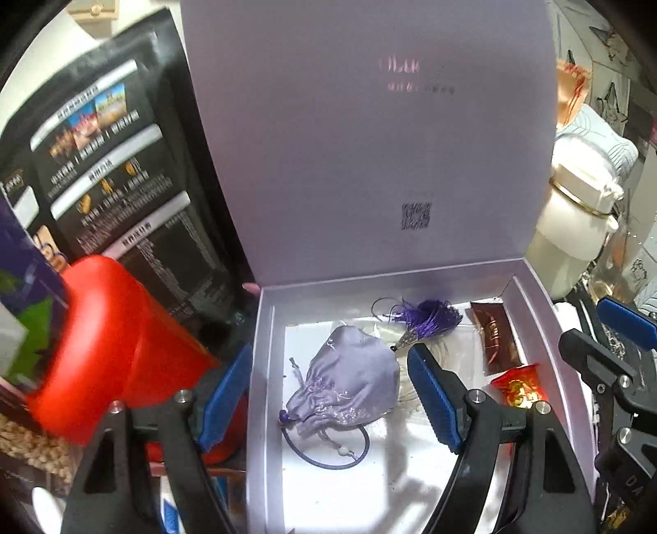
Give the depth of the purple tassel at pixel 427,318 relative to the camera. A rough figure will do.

About 0.17 m.

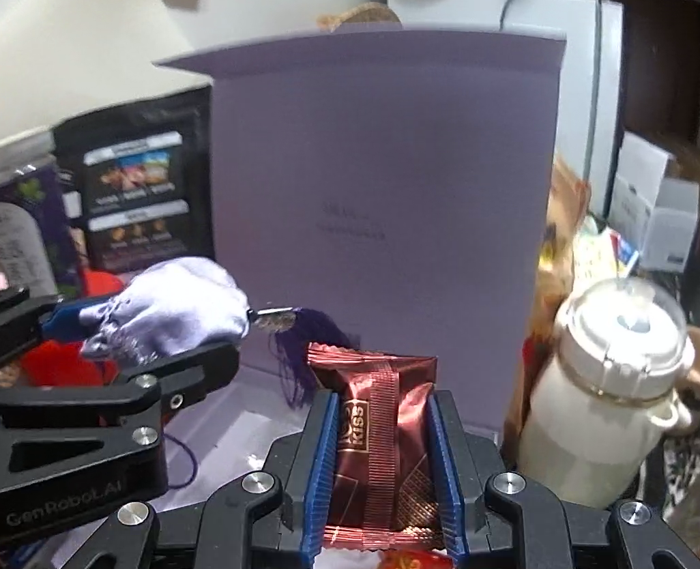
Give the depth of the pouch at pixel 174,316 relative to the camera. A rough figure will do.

About 0.15 m.

